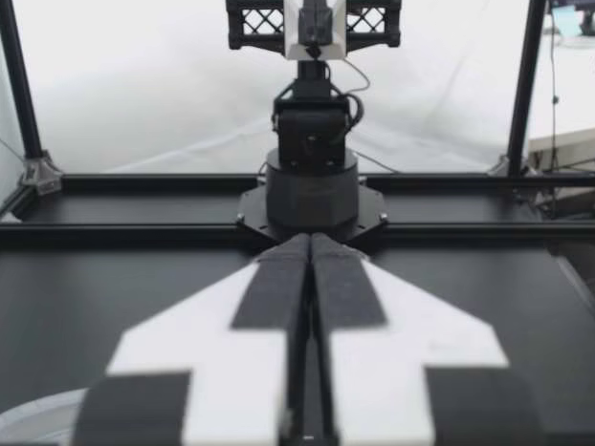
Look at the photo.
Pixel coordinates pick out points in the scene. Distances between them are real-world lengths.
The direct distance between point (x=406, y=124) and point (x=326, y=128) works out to 0.36 metres.
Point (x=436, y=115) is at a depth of 0.99 metres.
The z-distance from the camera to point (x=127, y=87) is 0.99 metres.
